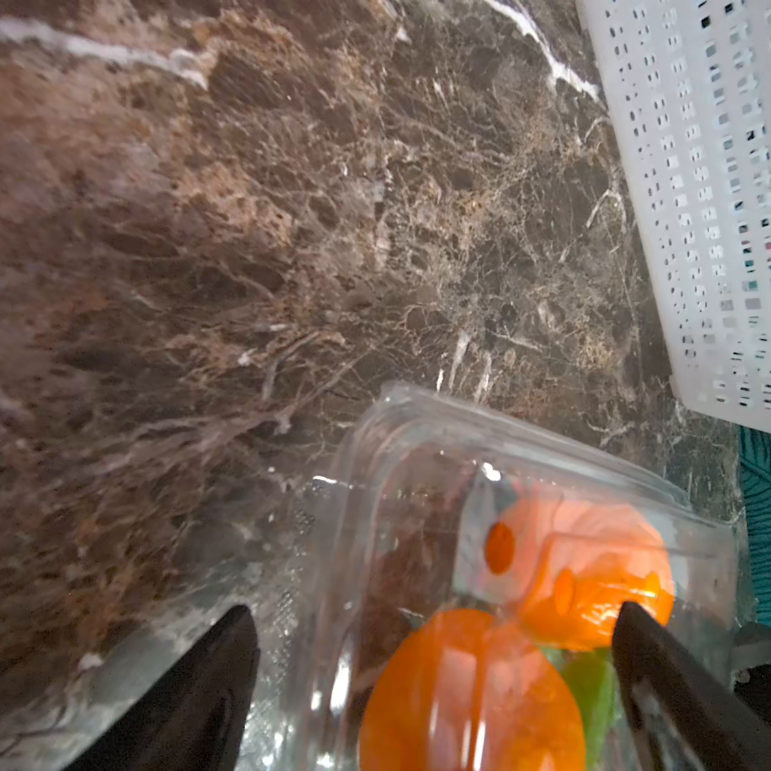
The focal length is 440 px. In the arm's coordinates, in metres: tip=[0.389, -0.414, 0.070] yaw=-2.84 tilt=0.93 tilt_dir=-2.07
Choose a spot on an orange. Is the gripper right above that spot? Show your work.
Orange: at (473, 710)
Spot straight below the gripper: (319, 576)
Gap right in the picture ≈ 0.014 m
Gap up in the picture ≈ -0.021 m
Picture right, in the arm's axes = (cos(yaw), sin(yaw)) = (cos(-2.84), sin(-2.84)) = (-0.955, -0.297)
Picture up, in the arm's axes = (-sin(yaw), cos(yaw)) = (0.297, -0.955)
Move = gap right · picture right + gap up · picture up = 0.014 · (-0.955, -0.297) + (-0.021) · (0.297, -0.955) = (-0.020, 0.016) m
New position = tip + move = (0.389, -0.414) + (-0.020, 0.016) = (0.369, -0.398) m
Length of the move = √((-0.020)² + 0.016²) = 0.026 m
Lined up (within 0.02 m)? 0.026 ≥ 0.02, so no
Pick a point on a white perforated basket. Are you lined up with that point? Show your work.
White perforated basket: at (734, 88)
Spot straight below the gripper: (319, 576)
Gap right in the picture ≈ 0.166 m
Gap up in the picture ≈ 0.190 m
Picture right, in the arm's axes = (cos(yaw), sin(yaw)) = (cos(-2.84), sin(-2.84)) = (-0.955, -0.297)
Picture up, in the arm's axes = (-sin(yaw), cos(yaw)) = (0.297, -0.955)
Move = gap right · picture right + gap up · picture up = 0.166 · (-0.955, -0.297) + 0.190 · (0.297, -0.955) = (-0.102, -0.231) m
New position = tip + move = (0.389, -0.414) + (-0.102, -0.231) = (0.287, -0.645) m
Length of the move = √((-0.102)² + (-0.231)²) = 0.253 m
Lined up (within 0.02 m)? 0.253 ≥ 0.02, so no
